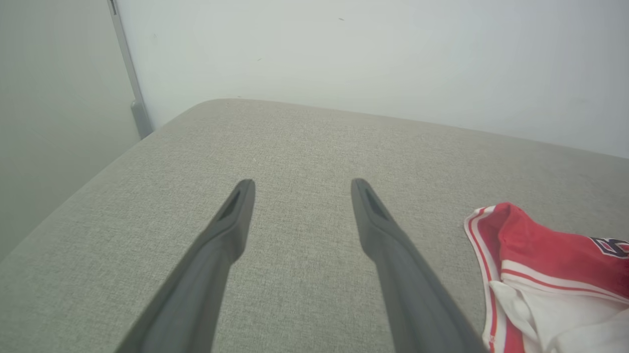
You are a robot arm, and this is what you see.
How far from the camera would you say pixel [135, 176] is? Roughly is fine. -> Pixel [135, 176] sits about 0.30 m away.
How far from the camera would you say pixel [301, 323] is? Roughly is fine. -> Pixel [301, 323] sits about 0.19 m away.
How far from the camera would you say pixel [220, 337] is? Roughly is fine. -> Pixel [220, 337] sits about 0.18 m away.
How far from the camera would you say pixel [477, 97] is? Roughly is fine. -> Pixel [477, 97] sits about 0.62 m away.
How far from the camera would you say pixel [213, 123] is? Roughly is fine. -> Pixel [213, 123] sits about 0.42 m away.
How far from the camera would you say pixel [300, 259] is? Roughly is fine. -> Pixel [300, 259] sits about 0.23 m away.
